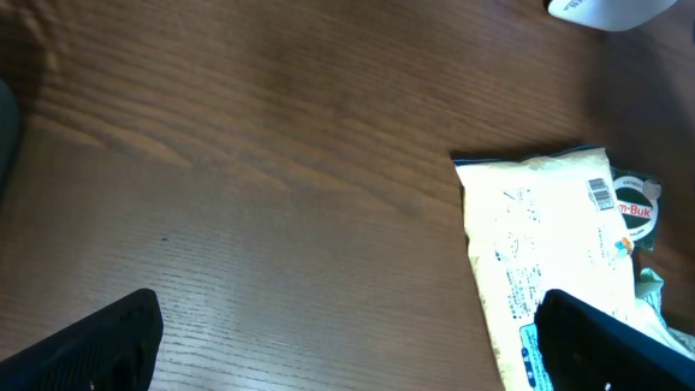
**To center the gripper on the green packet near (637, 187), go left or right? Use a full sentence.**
Horizontally, the green packet near (637, 187) is offset from the gripper to the right.

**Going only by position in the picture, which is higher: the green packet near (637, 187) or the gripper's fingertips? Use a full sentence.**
The green packet near (637, 187) is higher in the picture.

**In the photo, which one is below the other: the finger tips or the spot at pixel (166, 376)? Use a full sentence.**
In the photo, the spot at pixel (166, 376) is below the finger tips.

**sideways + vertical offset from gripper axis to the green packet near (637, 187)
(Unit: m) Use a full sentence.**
The in-plane displacement from the gripper axis to the green packet near (637, 187) amounts to 0.251 m to the right and 0.083 m down.

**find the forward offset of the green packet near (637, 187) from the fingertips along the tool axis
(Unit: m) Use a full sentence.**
In the gripper's forward direction, the gap from the tips to the green packet near (637, 187) measures 0.224 m.

